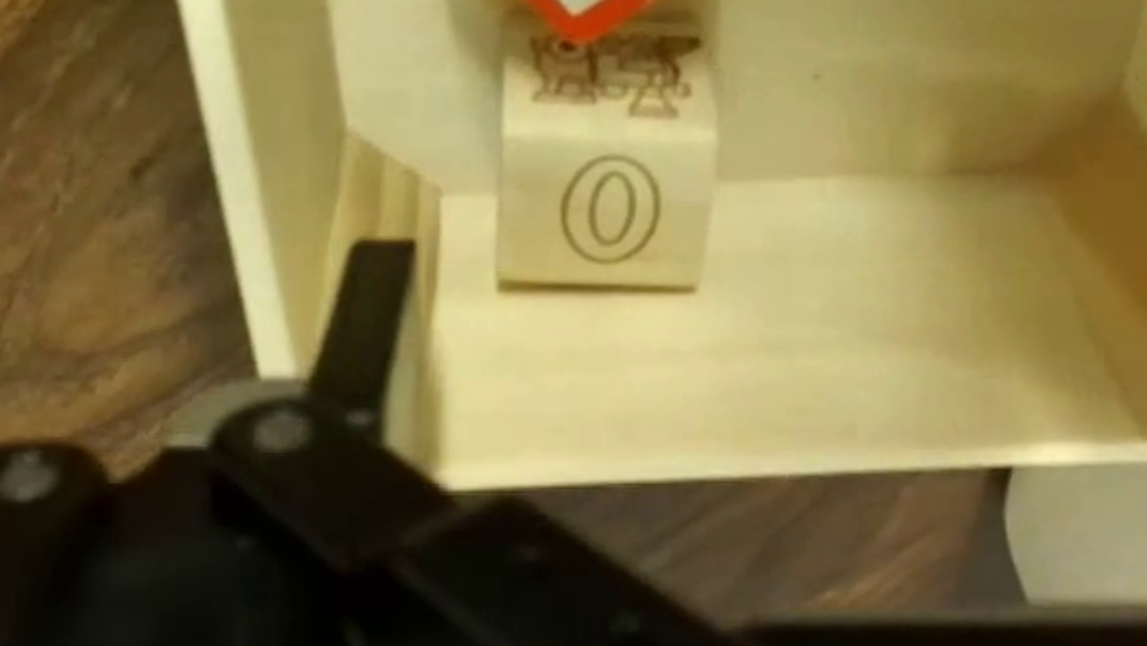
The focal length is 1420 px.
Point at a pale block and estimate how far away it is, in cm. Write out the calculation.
Location: (606, 101)
Edges: (503, 154), (716, 154)
Span in the image = 716 - 503 = 213 px
True span: about 3.0 cm
Distance = focal length * true span / span in the image = 1420 * 3.0 / 213 = 20.0 cm
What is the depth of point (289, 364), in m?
0.167
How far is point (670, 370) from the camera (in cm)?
20.4
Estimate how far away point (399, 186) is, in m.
0.229
